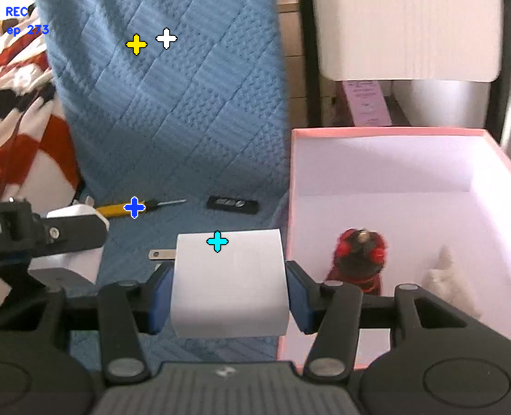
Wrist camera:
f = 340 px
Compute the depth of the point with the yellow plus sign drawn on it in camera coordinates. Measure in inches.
15.3
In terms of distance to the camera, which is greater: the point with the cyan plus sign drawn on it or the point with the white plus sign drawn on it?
point with the white plus sign drawn on it
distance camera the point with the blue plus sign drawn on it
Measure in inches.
20.3
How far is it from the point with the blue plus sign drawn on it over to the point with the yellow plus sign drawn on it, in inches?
9.9
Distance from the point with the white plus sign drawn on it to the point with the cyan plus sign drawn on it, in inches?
13.7
